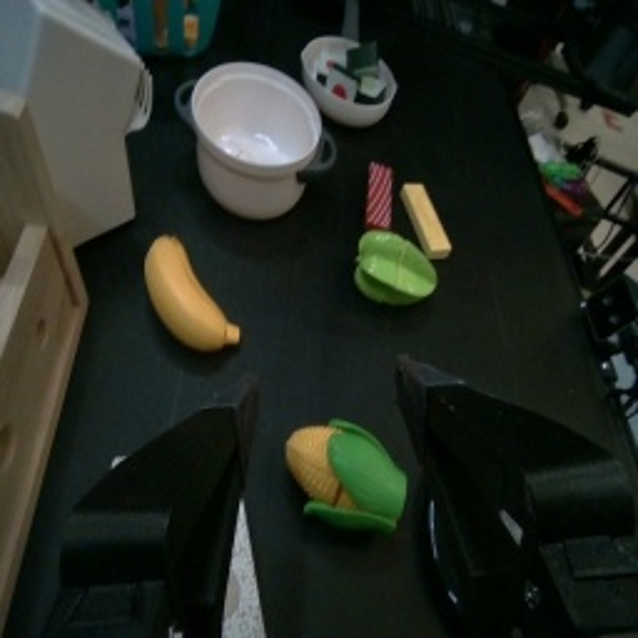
Relative to the camera, the spot at (175,300) sits at a depth of 259mm.
Seen from the camera, the spot at (188,312) lies at a depth of 258mm.
The vector from the spot at (175,300) to the spot at (188,312) has a length of 11mm.
